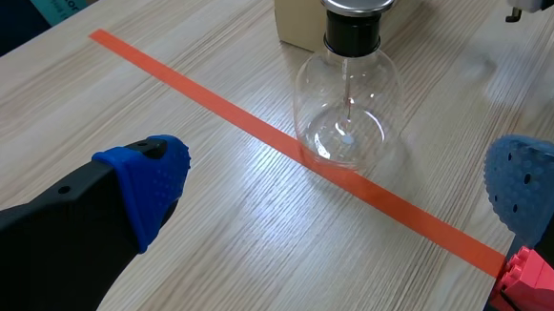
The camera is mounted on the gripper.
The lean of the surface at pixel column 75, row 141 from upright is 90 deg.
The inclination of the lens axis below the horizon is 55 deg.
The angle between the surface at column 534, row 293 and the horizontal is 86 deg.
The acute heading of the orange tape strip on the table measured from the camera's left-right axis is 39 deg.
